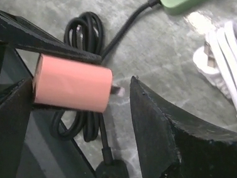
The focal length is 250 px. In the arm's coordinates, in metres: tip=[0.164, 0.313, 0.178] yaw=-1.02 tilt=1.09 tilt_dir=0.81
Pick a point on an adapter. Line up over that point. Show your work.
Adapter: at (72, 83)
Where the gripper would land: (79, 84)
Offset right in the picture ≈ 0.002 m
Offset up in the picture ≈ 0.000 m
Picture right, in the arm's axes = (cos(yaw), sin(yaw)) = (cos(-1.02), sin(-1.02)) = (0.523, -0.852)
Picture up, in the arm's axes = (-sin(yaw), cos(yaw)) = (0.852, 0.523)
Move = offset right × picture right + offset up × picture up = 0.002 × (0.523, -0.852) + 0.000 × (0.852, 0.523) = (0.001, -0.002) m
Goal = tip + move = (0.164, 0.313) + (0.001, -0.002) = (0.165, 0.311) m
Distance to move = √(0.001² + (-0.002)²) = 0.002 m
Lined up before the move (within 0.02 m)? 0.002 < 0.02, so yes
